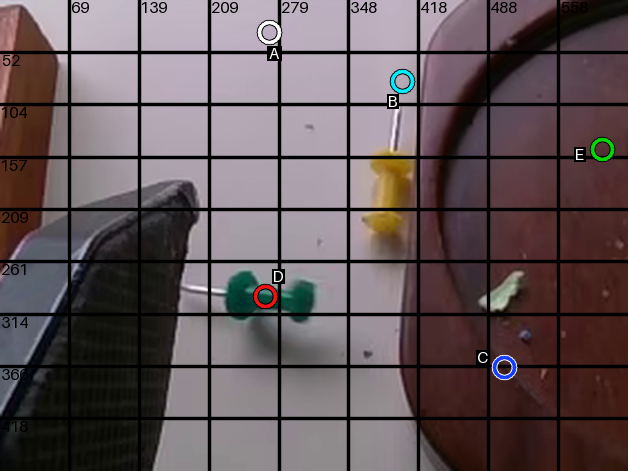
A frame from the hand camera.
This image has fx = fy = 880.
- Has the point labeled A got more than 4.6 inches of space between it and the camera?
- Yes.
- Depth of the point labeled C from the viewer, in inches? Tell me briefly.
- 4.6 inches.
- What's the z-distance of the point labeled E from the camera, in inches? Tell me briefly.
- It's roughly 5.2 inches from the lens.
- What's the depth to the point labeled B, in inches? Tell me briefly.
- About 6.2 inches.
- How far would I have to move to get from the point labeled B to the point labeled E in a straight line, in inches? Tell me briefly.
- Somewhere around 1.6 inches.
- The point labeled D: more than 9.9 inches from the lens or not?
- No.
